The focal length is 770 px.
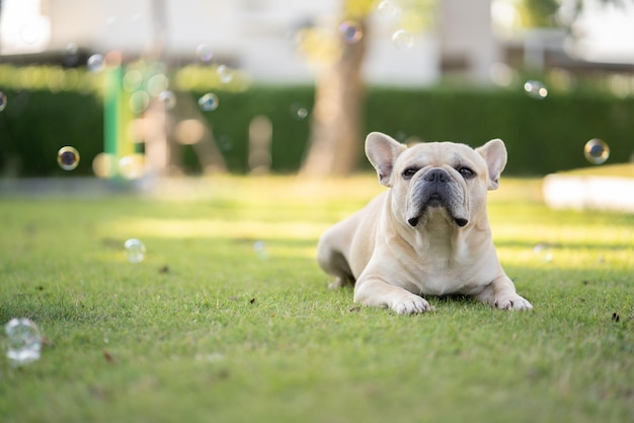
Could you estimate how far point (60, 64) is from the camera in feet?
80.0

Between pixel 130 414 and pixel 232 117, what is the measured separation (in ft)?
56.8

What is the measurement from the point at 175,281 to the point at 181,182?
10.8 m

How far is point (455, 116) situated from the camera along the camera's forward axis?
20.5 metres

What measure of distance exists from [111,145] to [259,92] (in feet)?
17.3

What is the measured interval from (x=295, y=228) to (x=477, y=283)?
5.26 m

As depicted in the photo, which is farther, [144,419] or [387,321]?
[387,321]

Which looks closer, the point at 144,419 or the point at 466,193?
the point at 144,419

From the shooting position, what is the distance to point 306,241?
8.62m

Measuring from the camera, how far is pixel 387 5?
7473 millimetres

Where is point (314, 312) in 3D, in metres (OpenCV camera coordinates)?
(-0.01, 0.58, 4.43)

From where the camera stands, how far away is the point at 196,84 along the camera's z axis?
1955cm

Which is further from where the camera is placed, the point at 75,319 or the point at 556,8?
the point at 556,8

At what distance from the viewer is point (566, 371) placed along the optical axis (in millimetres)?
3178

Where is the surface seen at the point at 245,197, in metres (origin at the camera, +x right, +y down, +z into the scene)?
(-1.30, -0.26, 14.03)

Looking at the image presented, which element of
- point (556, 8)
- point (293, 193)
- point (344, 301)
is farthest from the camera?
point (293, 193)

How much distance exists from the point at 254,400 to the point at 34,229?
300 inches

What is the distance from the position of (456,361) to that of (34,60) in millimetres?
22964

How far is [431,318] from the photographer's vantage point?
4152 mm

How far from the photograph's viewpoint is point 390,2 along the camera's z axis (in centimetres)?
748

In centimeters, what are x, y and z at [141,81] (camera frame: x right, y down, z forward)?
(-354, -261, 1554)

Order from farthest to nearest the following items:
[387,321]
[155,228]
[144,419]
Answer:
[155,228]
[387,321]
[144,419]

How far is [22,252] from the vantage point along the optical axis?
760 cm
